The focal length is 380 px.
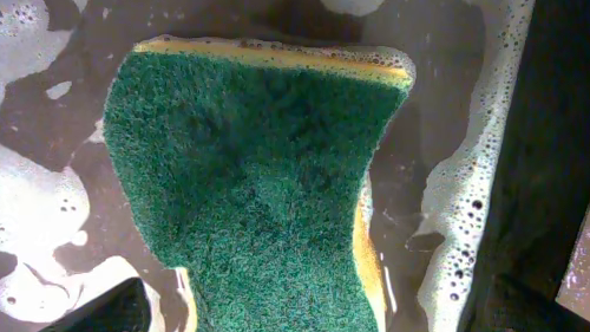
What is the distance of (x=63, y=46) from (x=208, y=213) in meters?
0.064

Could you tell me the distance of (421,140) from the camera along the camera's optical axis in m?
0.112

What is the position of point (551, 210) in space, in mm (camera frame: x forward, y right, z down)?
(93, 65, 11)

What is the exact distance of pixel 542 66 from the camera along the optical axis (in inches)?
3.69

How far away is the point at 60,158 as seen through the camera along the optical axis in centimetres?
12.1

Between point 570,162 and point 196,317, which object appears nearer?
point 570,162

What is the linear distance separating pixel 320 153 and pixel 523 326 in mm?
57

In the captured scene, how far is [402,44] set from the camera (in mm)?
104

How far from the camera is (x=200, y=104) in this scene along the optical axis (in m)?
0.088

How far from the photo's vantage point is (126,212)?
126 mm

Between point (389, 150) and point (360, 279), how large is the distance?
38 mm

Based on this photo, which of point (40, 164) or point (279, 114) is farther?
point (40, 164)

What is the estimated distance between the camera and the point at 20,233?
129 millimetres

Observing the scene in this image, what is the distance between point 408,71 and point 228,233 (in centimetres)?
6.6

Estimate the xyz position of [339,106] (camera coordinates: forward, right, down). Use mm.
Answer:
(88, 10, -14)

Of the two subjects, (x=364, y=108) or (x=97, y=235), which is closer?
(x=364, y=108)

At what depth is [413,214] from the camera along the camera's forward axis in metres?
0.119
